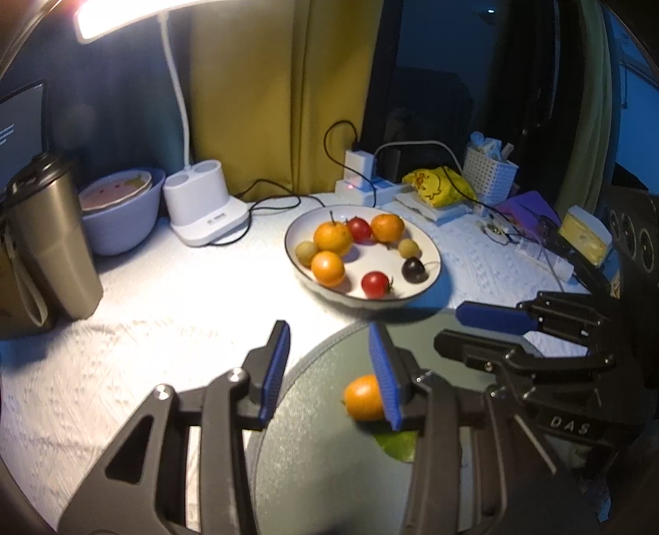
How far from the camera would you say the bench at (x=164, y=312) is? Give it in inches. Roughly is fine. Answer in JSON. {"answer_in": 8}
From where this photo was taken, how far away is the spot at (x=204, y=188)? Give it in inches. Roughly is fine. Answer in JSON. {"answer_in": 11}
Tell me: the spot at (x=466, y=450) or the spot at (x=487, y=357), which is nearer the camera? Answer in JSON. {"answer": "spot at (x=487, y=357)"}
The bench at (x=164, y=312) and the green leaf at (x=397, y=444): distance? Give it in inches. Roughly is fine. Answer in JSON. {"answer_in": 9}
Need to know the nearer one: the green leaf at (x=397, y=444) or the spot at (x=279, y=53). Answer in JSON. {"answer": "green leaf at (x=397, y=444)"}
